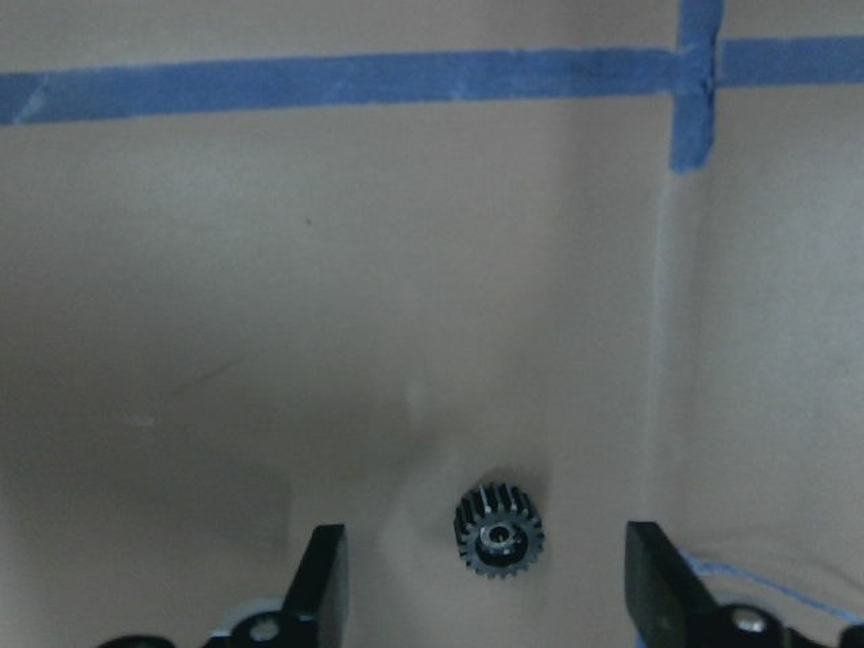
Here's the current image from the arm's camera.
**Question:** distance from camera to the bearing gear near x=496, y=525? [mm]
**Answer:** around 156 millimeters

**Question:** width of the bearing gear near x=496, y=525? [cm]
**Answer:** around 2.1 centimeters

